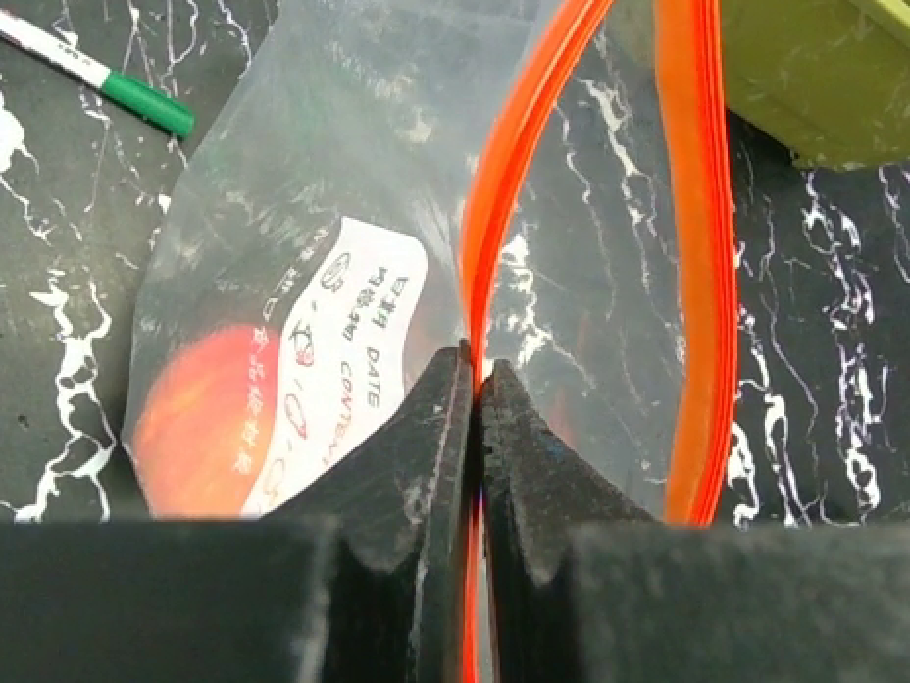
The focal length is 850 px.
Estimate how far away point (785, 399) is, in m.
0.536
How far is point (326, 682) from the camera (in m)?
0.038
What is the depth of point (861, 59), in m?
0.421
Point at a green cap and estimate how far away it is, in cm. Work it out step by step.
Location: (124, 89)
Edges: (107, 79), (192, 128)
Size in pixels = sqrt((192 - 107)**2 + (128 - 79)**2) = 98 px
Physical size ~ 4.0 cm
Distance = focal length * physical size / size in pixels = 850 * 4.0 / 98 = 34.7 cm
